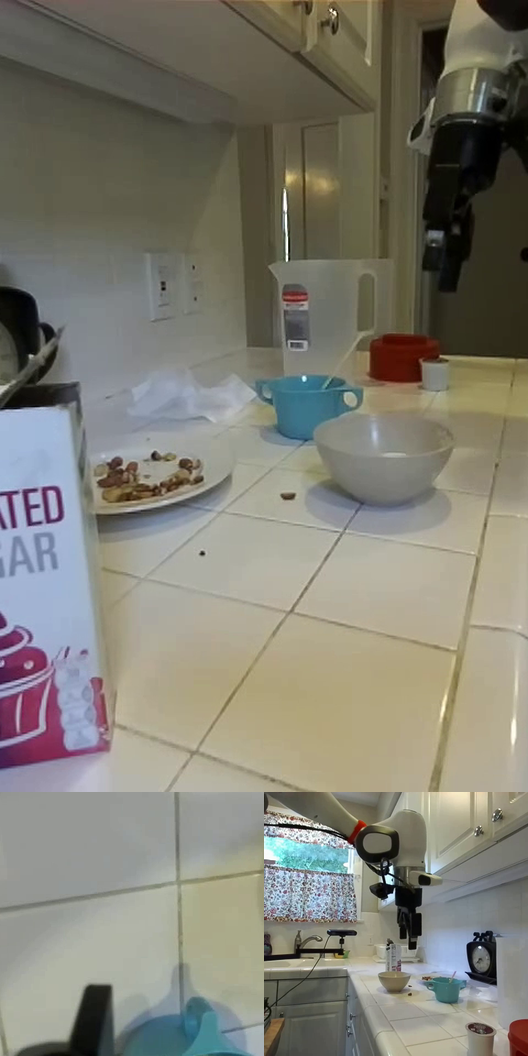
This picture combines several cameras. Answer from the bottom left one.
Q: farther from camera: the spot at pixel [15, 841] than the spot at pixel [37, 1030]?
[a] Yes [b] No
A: [b]
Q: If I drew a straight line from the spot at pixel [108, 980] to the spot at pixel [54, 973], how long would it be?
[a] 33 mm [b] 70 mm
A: [a]
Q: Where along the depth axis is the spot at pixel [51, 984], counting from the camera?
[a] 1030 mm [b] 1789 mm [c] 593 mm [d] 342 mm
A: [d]
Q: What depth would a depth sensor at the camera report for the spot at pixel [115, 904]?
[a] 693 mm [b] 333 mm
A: [b]
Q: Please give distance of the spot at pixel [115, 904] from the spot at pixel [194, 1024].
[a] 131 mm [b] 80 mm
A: [b]
